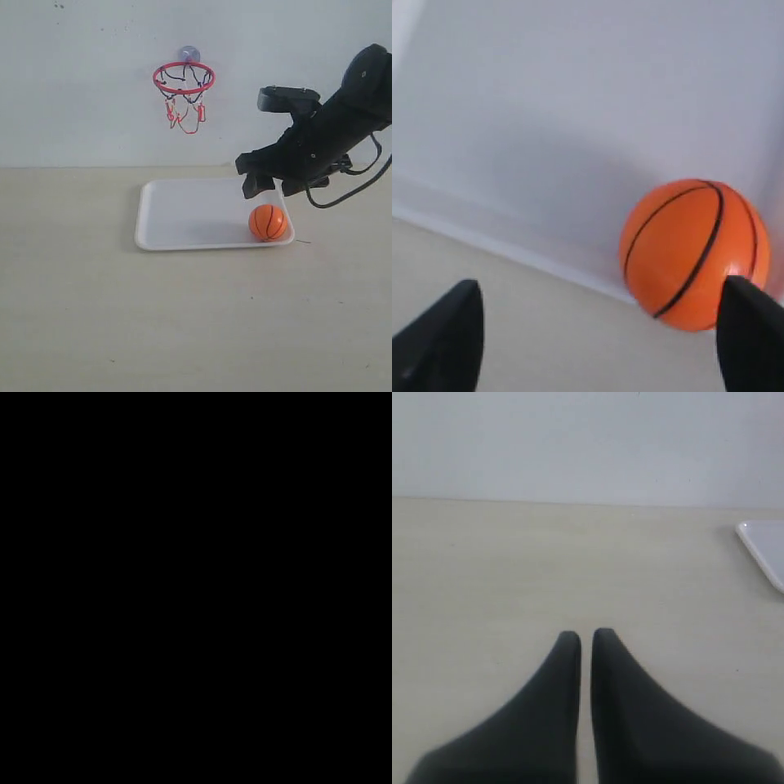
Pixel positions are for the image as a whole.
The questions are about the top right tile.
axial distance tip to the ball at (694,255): 4 centimetres
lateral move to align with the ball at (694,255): 3 centimetres to the right
